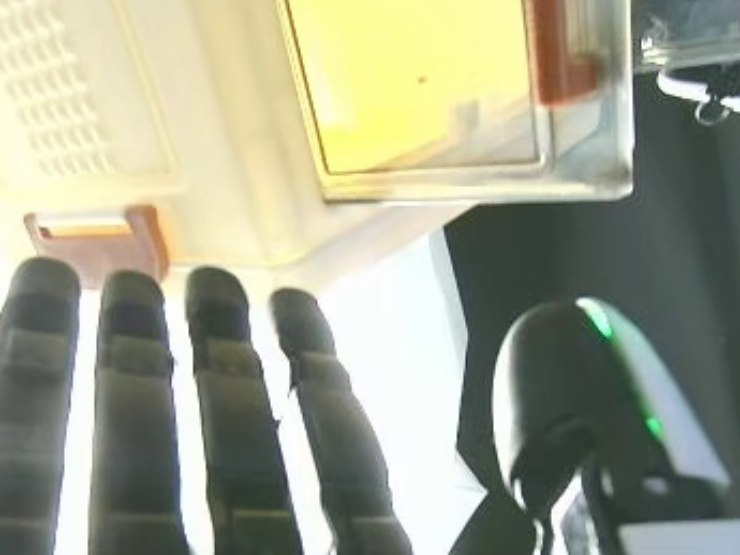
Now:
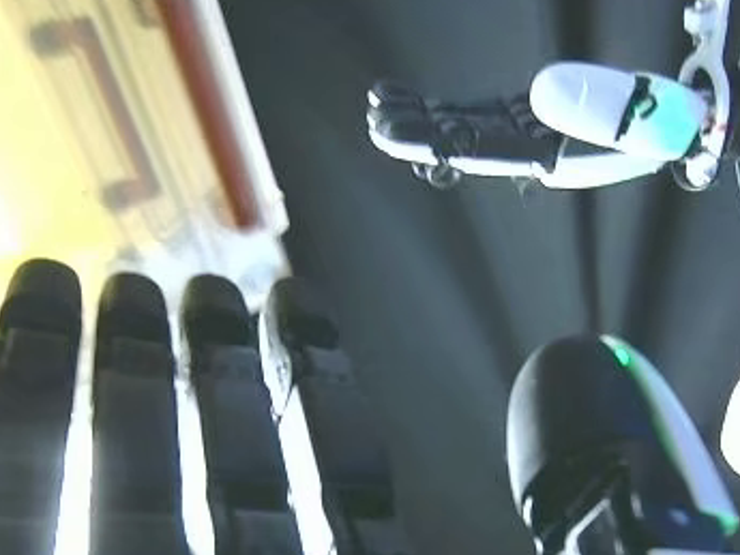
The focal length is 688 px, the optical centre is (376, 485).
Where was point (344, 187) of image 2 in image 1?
hidden
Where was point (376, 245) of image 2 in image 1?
[626, 209]
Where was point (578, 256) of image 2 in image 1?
out of view
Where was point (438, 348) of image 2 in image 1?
[665, 323]
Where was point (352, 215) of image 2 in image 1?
hidden
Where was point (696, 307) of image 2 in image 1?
out of view
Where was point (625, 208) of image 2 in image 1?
out of view
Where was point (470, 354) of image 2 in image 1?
[697, 335]
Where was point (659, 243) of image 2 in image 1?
out of view
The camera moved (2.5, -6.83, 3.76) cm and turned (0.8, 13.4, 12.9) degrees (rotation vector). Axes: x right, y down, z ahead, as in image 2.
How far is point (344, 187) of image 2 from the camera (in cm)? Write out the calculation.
Same point in image 1: hidden, so can't triangulate
Depth ≈ 77.3 cm
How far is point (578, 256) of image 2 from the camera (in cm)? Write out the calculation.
Same point in image 1: out of view, so can't triangulate
Depth ≈ 78.6 cm
